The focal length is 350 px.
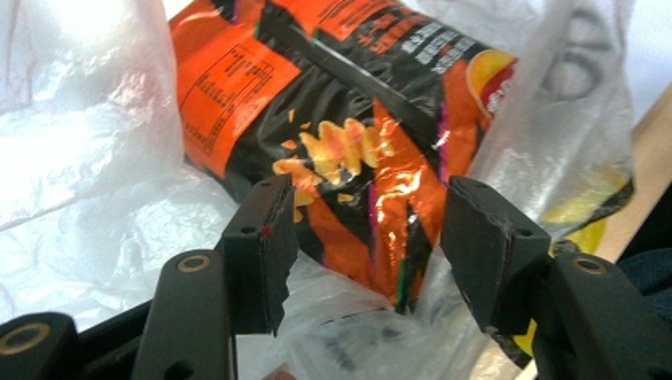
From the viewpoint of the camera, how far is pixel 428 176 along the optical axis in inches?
5.39

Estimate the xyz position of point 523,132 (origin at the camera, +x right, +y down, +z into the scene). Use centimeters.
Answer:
(7.7, -2.3, 14.2)

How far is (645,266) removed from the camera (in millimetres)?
250

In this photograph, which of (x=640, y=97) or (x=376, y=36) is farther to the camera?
(x=640, y=97)

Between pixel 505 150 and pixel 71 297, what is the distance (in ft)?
0.703

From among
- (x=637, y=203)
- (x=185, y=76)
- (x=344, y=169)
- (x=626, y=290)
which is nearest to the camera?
(x=626, y=290)

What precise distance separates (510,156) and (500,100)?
2.8 cm

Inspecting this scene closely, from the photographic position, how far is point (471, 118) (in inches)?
5.50

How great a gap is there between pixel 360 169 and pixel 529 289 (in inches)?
3.09

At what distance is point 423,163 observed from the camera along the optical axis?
0.453 ft

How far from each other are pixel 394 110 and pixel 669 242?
0.265m

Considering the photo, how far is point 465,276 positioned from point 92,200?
19.7cm

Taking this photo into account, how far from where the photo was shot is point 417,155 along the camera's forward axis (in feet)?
0.455

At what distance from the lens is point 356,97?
148mm

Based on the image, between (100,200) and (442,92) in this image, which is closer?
(442,92)

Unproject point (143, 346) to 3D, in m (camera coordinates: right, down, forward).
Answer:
(-0.028, 0.023, 0.050)

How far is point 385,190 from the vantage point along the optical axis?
0.451ft

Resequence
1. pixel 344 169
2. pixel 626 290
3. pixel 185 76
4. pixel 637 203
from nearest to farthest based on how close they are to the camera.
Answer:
pixel 626 290 → pixel 344 169 → pixel 185 76 → pixel 637 203

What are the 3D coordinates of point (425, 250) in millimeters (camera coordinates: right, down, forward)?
(33, 22, 128)

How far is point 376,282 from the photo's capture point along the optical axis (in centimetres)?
14.2

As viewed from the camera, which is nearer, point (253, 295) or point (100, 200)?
point (253, 295)

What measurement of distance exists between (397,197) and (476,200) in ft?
0.166

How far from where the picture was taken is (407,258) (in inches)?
5.11
